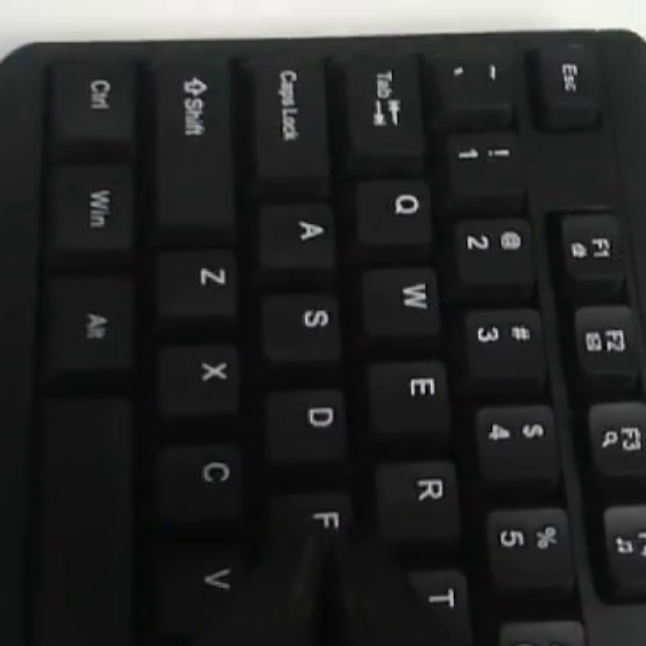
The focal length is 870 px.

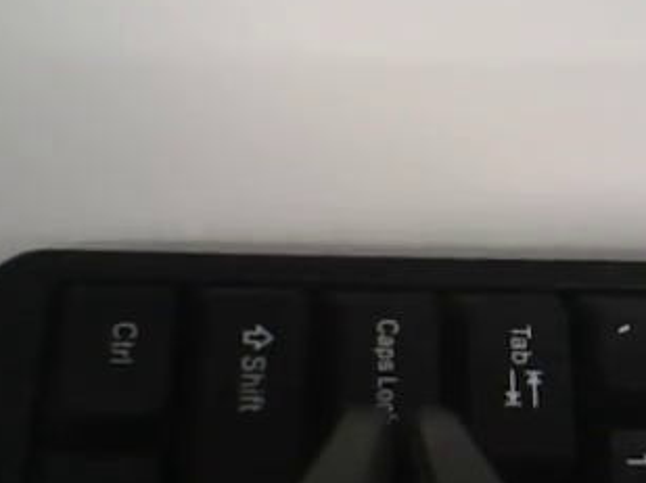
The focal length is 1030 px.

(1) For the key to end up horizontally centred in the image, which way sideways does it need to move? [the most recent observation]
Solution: left
